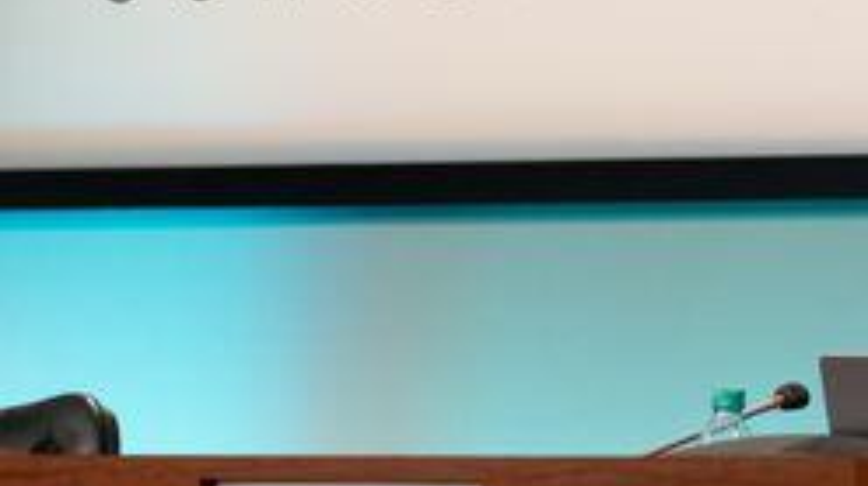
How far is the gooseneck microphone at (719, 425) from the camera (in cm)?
774.2
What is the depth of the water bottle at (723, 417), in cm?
904.7
